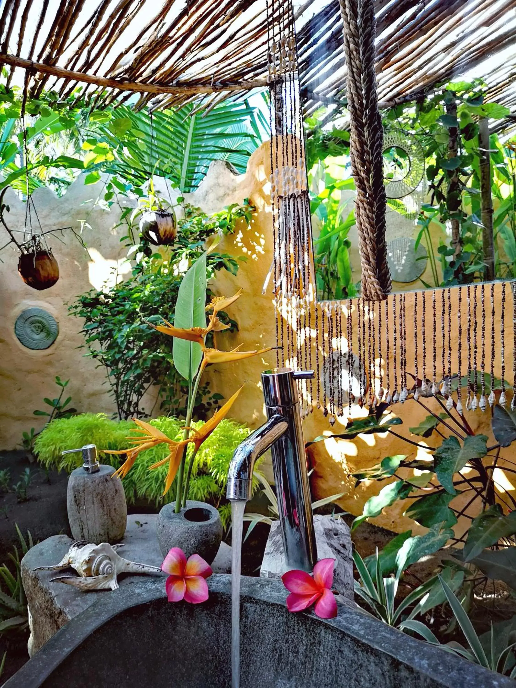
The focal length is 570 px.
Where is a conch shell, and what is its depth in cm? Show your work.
Position in the image: (95, 566)
Edge pixels: (34, 569), (159, 569)
Size in pixels = 159 − 34 = 125 px
Real size ≈ 17.8 cm
Depth = focal length × real size / size in pixels = 570 × 17.8 / 125 = 81.2 cm
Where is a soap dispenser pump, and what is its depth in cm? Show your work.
Position in the image: (95, 500)
Edge pixels: (84, 444), (103, 541)
Size in pixels = √((103 − 84)² + (541 − 444)²) = 99 px
Real size ≈ 16.2 cm
Depth = focal length × real size / size in pixels = 570 × 16.2 / 99 = 93.3 cm
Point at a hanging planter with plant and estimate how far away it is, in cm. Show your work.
Position in the image: (38, 265)
Edge pixels: (31, 237), (45, 288)
Size in pixels = √((45 − 31)² + (288 − 237)²) = 53 px
Real size ≈ 15.1 cm
Depth = focal length × real size / size in pixels = 570 × 15.1 / 53 = 162.4 cm
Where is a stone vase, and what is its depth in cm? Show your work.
Position in the image: (190, 530)
Edge pixels: (156, 523), (221, 535)
Size in pixels = √((221 − 156)² + (535 − 523)²) = 66 px
Real size ≈ 9.7 cm
Depth = focal length × real size / size in pixels = 570 × 9.7 / 66 = 83.8 cm
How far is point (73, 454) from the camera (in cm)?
173.9
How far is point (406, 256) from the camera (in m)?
1.000
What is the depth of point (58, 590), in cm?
82.1
